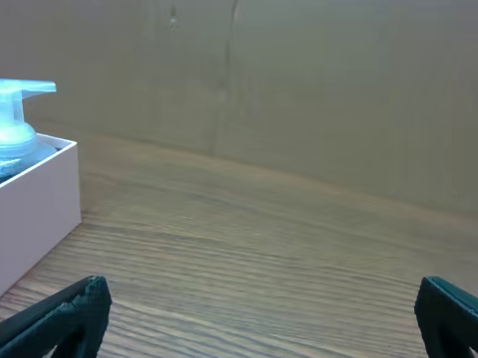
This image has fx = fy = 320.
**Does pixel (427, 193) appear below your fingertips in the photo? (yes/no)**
No

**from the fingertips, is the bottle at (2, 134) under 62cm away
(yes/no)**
Yes

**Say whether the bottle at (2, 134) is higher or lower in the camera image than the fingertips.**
Higher

